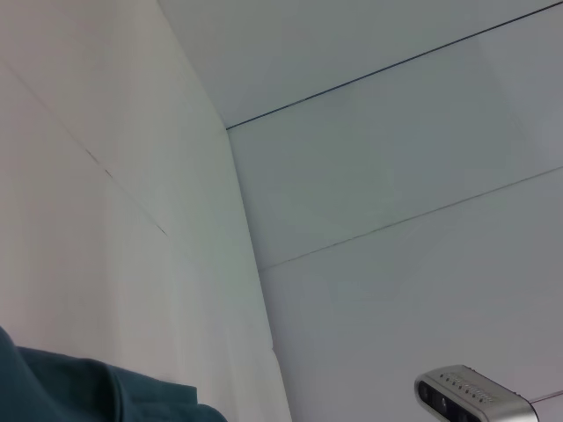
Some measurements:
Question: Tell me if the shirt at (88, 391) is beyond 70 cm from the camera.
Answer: no

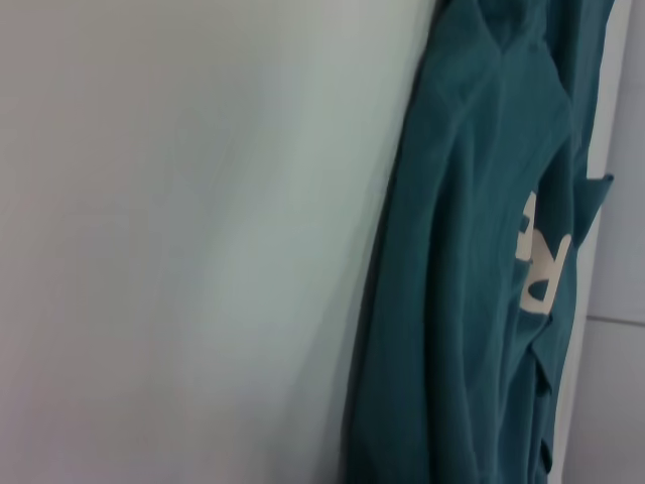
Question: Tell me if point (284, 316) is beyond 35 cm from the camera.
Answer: no

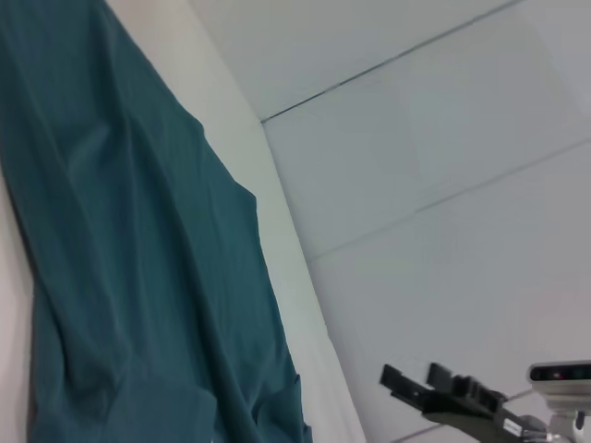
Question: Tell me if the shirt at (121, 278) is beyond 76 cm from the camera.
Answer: no

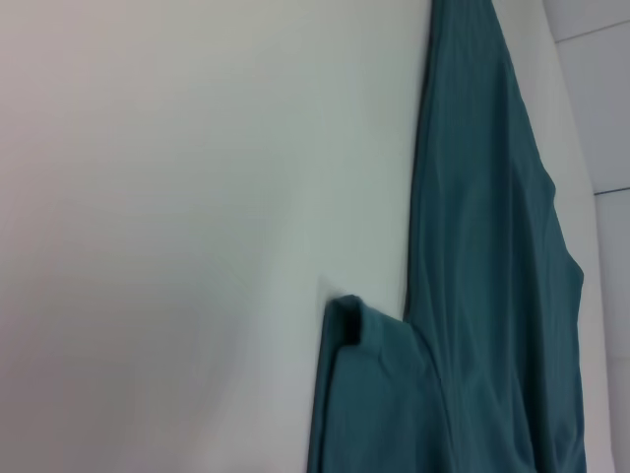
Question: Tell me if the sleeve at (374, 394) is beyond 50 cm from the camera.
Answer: no

